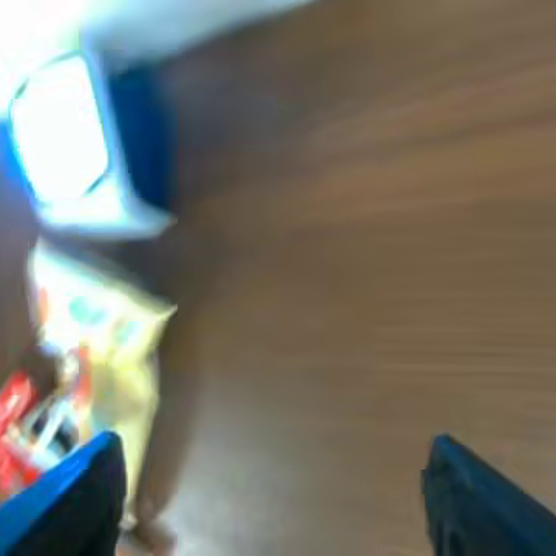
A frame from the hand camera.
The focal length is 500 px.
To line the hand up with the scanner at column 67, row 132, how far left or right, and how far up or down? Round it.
It needs 15 cm left and 2 cm up.
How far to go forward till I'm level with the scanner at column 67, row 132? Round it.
Around 29 cm to go.
